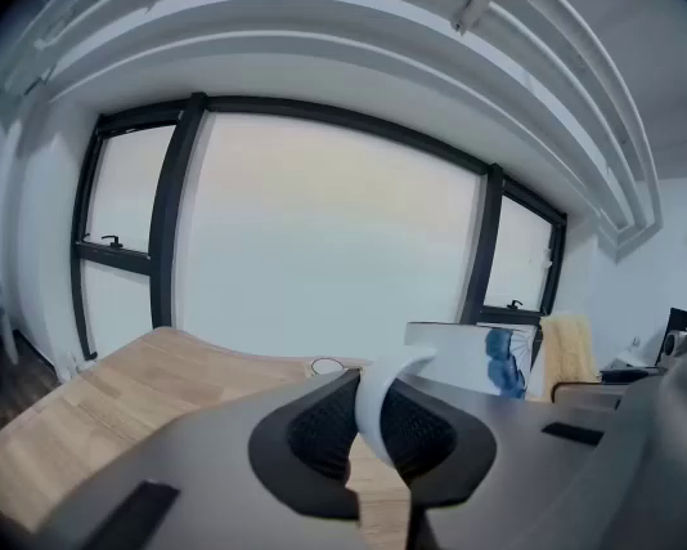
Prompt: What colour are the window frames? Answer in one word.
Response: Black

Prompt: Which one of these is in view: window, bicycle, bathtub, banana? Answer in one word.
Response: Window

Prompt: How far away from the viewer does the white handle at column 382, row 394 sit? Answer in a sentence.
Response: The depth of the white handle at column 382, row 394 is 87 mm.

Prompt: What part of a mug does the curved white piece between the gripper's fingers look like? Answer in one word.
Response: Handle

